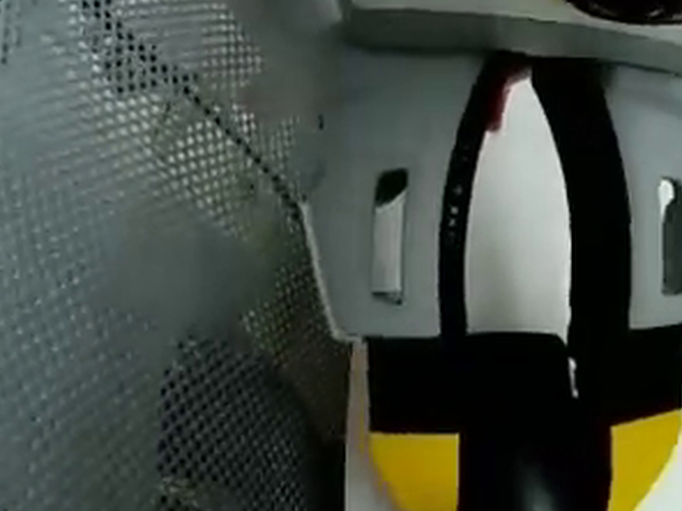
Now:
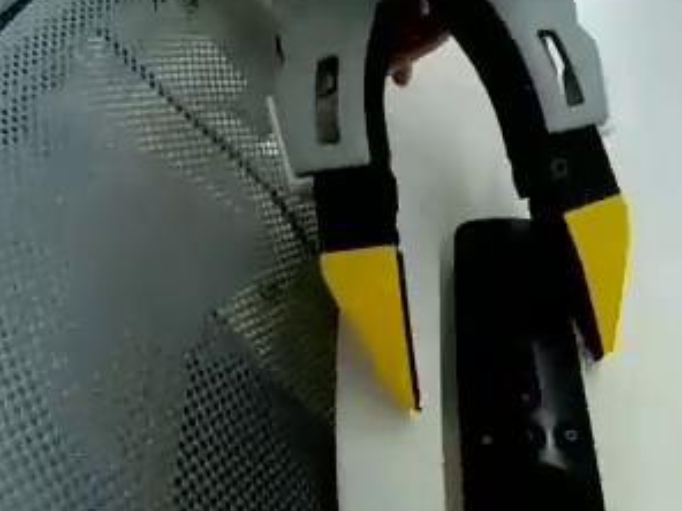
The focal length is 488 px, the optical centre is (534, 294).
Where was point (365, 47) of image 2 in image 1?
[428, 153]
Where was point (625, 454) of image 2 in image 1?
out of view
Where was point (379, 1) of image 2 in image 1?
[459, 75]
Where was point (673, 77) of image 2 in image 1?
out of view
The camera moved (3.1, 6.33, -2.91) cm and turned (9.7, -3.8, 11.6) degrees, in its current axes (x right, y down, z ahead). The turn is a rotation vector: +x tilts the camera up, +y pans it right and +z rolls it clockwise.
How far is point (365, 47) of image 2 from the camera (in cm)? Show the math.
Match in image 1: (428, 153)
Lens distortion: too large to triangulate
Estimated depth ≈ 12.0 cm
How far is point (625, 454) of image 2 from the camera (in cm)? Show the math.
Match in image 1: out of view, so can't triangulate
Estimated depth ≈ 13.6 cm
